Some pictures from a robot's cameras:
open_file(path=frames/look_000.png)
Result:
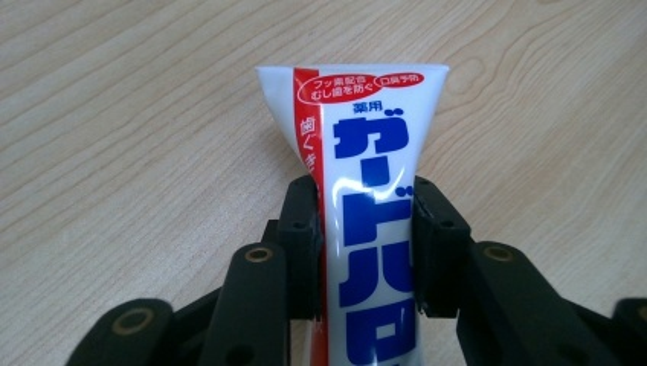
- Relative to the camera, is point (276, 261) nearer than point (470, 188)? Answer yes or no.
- yes
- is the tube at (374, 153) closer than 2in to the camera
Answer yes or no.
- no
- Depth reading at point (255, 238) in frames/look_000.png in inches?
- 4.8in
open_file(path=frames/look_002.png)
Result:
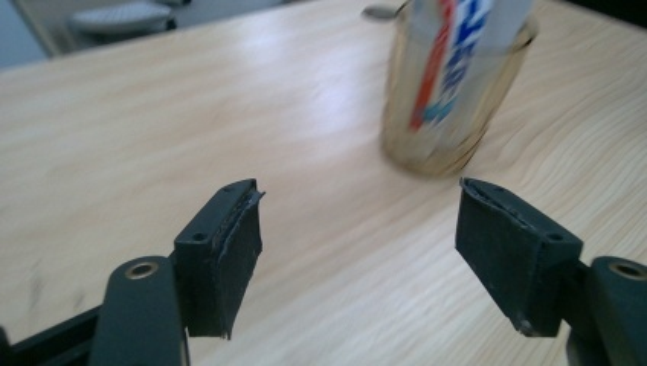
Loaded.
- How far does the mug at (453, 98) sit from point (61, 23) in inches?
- 68.4in
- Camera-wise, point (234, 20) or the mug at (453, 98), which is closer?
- the mug at (453, 98)
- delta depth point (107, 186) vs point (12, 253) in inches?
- 1.4in
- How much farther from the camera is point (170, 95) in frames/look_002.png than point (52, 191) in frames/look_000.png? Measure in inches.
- 7.5in
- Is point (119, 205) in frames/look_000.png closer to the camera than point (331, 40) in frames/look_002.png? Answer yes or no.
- yes
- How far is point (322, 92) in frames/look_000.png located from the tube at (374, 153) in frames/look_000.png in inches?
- 0.8in
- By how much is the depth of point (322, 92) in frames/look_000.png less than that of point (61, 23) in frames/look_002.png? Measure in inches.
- 49.6in
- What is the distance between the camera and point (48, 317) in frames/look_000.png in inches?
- 4.2in
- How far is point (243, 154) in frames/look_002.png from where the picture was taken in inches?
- 10.1in
